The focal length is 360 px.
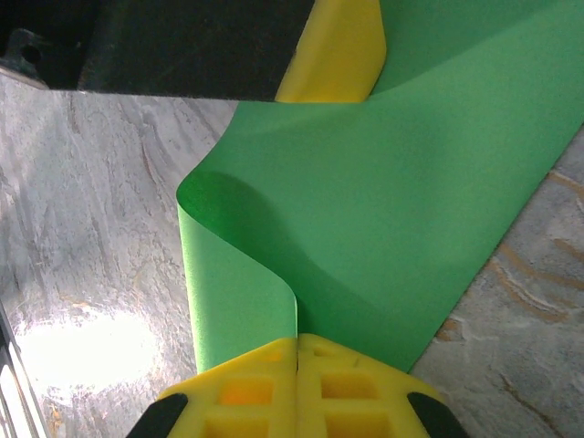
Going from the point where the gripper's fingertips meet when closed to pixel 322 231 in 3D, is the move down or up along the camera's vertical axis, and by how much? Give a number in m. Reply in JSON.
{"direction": "up", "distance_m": 0.032}

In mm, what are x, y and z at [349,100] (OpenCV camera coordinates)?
(14, -31, 92)

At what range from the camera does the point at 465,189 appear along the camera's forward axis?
2.99 inches

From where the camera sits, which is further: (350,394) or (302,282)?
(302,282)

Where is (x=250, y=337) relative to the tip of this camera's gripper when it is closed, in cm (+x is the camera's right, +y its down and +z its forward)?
(-1.3, -0.1, 1.0)

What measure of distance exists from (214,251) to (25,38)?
7.1cm

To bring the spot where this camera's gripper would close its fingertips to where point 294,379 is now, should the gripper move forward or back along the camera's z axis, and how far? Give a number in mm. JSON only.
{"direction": "back", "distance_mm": 25}

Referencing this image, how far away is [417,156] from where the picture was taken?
0.268 ft

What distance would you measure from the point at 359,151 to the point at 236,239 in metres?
0.047

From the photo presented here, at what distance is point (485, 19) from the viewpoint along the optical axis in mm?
83

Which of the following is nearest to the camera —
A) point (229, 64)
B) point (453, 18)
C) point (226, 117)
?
point (229, 64)

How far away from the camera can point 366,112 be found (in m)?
0.090

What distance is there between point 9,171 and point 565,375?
1.246 ft

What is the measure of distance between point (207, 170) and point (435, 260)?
0.080 metres

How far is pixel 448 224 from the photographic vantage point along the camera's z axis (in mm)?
77

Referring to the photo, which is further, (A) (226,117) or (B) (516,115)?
(A) (226,117)

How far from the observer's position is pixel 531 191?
7.5cm

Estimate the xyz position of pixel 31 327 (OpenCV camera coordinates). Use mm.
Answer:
(-182, 75, 245)

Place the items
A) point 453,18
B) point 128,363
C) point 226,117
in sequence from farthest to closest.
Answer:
point 128,363, point 226,117, point 453,18

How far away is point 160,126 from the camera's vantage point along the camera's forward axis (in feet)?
0.539

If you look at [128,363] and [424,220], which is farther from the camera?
[128,363]

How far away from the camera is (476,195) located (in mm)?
75

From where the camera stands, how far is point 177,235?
15.0 cm

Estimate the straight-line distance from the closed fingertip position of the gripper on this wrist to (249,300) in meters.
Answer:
0.021

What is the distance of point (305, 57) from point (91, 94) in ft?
0.632

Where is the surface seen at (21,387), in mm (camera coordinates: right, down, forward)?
(-191, 118, 249)

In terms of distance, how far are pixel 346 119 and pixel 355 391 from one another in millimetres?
64
